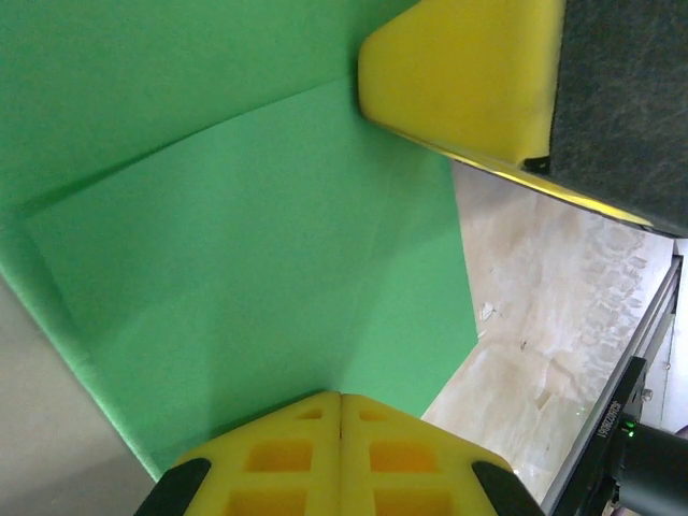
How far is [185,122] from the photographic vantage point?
0.207 feet

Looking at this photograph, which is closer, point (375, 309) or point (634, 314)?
point (375, 309)

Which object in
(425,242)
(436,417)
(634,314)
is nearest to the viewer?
(425,242)

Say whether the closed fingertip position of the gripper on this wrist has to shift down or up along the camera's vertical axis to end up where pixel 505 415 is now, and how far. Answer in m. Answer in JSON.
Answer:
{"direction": "down", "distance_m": 0.030}

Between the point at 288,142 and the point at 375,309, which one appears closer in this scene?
the point at 288,142

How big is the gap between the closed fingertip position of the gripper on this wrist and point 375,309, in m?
0.03

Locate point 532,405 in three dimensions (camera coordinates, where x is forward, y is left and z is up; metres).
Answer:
(0.197, -0.092, -0.067)

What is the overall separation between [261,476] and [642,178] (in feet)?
0.23

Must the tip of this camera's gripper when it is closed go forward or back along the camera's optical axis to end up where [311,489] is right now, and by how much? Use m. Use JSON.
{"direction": "back", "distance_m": 0.037}

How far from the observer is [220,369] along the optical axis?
0.244ft

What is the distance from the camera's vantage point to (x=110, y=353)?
2.40 inches

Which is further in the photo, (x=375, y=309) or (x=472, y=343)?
(x=472, y=343)

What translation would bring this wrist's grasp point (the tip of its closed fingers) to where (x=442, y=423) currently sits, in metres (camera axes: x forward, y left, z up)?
(0.042, -0.033, -0.018)

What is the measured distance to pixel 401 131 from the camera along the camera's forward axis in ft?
0.26

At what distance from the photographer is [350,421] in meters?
0.08

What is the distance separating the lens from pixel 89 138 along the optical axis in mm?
55

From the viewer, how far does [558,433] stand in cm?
23.6

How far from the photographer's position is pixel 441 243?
117 millimetres

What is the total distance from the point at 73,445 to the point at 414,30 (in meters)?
0.09

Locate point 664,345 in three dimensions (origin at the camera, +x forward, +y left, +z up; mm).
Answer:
(531, -417, -107)

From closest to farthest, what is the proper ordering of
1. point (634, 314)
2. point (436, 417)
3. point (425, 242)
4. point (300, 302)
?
point (300, 302)
point (425, 242)
point (436, 417)
point (634, 314)

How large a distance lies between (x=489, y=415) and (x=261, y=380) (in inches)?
4.57

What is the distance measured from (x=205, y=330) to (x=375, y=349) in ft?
0.15

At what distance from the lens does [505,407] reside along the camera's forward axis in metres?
0.17

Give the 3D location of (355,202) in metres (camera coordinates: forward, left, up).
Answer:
(0.090, -0.004, 0.013)

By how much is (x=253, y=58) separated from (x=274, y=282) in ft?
0.13

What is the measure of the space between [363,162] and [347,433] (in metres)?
0.05
